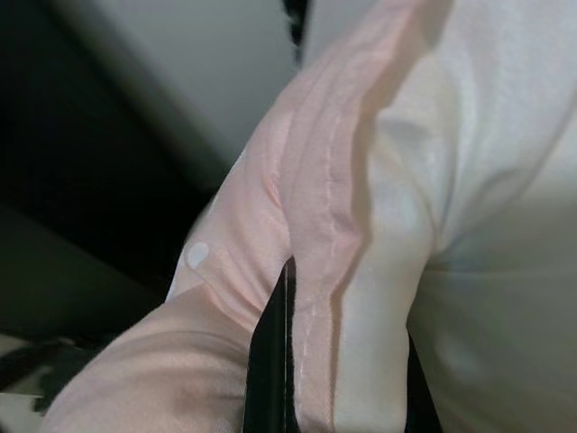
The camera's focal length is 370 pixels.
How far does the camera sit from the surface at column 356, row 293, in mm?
Its depth is about 63 millimetres.
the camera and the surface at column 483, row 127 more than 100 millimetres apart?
No
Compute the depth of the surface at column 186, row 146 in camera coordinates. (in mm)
Estimated at 1042 millimetres.
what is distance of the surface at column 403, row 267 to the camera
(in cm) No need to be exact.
Roughly 7 centimetres.
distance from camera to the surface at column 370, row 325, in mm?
Roughly 62 millimetres.
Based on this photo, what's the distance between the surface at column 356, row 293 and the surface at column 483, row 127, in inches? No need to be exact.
Around 2 inches.
